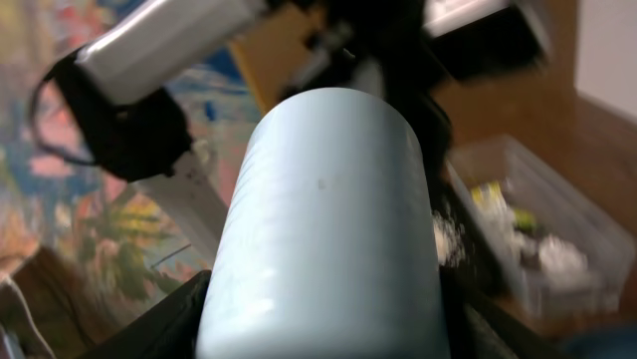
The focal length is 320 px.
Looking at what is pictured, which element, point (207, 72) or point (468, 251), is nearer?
point (468, 251)

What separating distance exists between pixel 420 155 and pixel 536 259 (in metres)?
0.490

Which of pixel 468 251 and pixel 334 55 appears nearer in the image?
pixel 334 55

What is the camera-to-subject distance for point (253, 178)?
0.093 m

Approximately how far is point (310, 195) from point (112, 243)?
1.471 m

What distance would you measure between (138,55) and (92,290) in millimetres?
1556

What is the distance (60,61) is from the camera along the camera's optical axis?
27.5 cm

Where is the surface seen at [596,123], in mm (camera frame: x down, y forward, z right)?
(-120, 707, 622)

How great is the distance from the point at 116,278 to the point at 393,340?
163.8cm

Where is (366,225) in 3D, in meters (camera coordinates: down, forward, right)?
(0.011, 0.076, 0.012)

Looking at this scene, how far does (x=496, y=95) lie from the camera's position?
2.826 ft

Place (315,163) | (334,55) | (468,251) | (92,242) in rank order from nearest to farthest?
(315,163) → (334,55) → (468,251) → (92,242)

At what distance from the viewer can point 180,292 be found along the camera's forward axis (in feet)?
0.266

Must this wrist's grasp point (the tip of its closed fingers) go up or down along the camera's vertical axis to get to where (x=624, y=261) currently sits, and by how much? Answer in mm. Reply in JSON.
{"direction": "down", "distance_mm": 64}

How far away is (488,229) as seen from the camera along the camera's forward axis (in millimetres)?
496

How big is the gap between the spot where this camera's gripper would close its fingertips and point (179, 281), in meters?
1.487

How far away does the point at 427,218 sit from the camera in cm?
9.3

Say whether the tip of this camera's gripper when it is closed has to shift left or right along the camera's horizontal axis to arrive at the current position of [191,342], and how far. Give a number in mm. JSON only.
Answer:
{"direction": "left", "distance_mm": 30}

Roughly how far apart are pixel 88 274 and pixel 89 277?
1.9cm

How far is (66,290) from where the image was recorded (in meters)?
1.337

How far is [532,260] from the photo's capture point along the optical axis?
48.4cm

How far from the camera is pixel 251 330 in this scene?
6.5cm

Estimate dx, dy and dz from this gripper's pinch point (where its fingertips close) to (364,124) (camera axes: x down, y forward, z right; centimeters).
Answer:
(-5.1, 0.3, 1.5)

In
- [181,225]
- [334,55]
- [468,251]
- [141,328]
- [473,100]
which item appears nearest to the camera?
[141,328]

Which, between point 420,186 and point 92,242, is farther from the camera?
point 92,242

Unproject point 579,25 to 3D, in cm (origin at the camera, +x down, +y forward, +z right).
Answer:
(-36.5, 76.9, 63.5)
